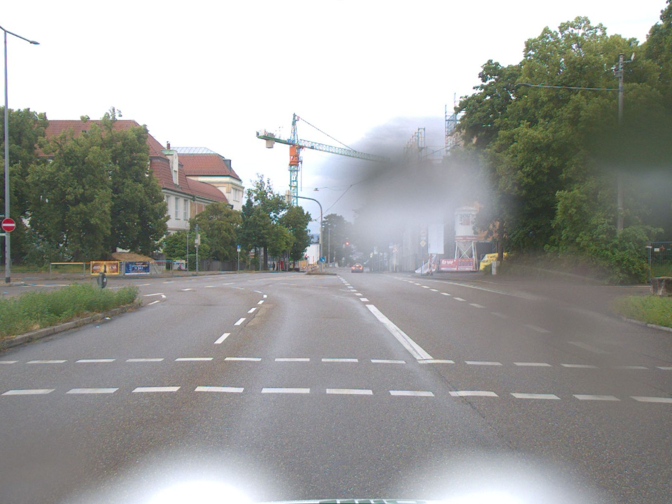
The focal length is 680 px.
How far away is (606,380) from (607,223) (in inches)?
1079

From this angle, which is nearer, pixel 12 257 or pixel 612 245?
pixel 612 245

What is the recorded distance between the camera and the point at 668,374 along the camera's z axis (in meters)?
9.10

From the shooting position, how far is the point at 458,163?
174ft

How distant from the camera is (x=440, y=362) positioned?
31.4ft

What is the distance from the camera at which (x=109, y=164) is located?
60.1 m

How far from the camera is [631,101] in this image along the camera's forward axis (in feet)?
122

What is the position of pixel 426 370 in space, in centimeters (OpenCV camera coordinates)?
(119, 149, 899)

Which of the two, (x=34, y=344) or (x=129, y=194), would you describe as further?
(x=129, y=194)

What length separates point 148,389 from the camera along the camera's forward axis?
7428 millimetres

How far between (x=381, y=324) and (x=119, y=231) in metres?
50.6

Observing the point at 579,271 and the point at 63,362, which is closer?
the point at 63,362

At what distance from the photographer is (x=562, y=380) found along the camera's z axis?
8.39 meters

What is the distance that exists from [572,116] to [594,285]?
9.60 metres

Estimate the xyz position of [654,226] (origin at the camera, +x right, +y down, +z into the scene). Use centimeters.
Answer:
(1918, -146, 4080)

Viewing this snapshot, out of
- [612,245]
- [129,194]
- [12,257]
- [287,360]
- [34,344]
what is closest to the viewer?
[287,360]

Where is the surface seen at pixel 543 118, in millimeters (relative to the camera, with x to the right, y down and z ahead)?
(12215, -7497, 39898)

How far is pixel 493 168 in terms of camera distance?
132 feet

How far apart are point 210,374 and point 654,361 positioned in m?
6.70

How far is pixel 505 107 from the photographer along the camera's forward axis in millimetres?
48628

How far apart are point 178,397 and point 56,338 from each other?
6353 mm

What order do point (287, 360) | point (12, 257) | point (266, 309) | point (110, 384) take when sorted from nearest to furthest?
point (110, 384) → point (287, 360) → point (266, 309) → point (12, 257)

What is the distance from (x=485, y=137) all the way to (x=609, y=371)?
137 feet
